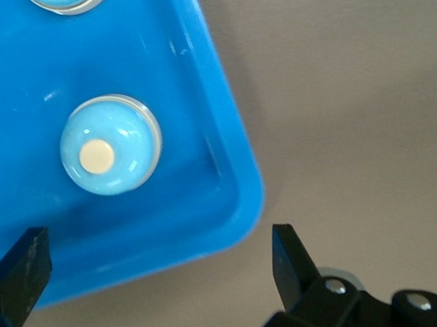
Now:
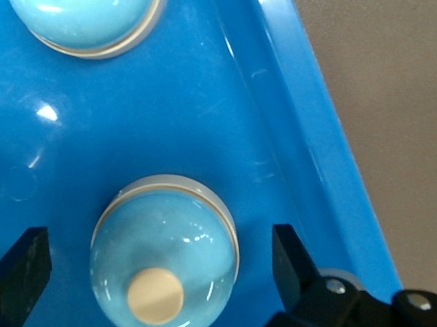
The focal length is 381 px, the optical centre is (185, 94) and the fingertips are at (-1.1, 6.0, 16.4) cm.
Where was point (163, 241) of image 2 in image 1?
[105, 127]
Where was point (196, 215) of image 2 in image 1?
[130, 117]
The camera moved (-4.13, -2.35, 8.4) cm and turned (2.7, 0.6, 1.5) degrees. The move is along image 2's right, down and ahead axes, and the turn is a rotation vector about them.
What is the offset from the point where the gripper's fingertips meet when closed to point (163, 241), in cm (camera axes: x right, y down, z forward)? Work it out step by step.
Same point in image 1: (105, 127)
Lens distortion: small
With the camera's turn undone = (105, 127) rotated by (-2.7, -0.6, -1.5) degrees = (102, 147)
Parallax in y = 147 - 241 = -94 px
Pixels from centre = 147 - 94 = 53 px
Depth = (focal length · move down - pixels from centre · move ahead) / parallax = (381 · (-2.35) - 53 · 8.4) / (-94) = (-895.35 - 445.2) / (-94) = -1340.55 / (-94) = 14.3 cm
Right of the camera = (x - centre x) · depth / focal length = (163 - 185) · 14.3 / 381 = -0.8 cm
Down from the camera = (y - centre y) · depth / focal length = (241 - 94) · 14.3 / 381 = 5.5 cm
From the fingertips = (right, down, depth) - fingertips = (-0.8, 5.5, 14.3) - (-1.1, 6.0, 16.4) = (0.3, -0.5, -2.1) cm
Is that point where the fingertips would close? yes
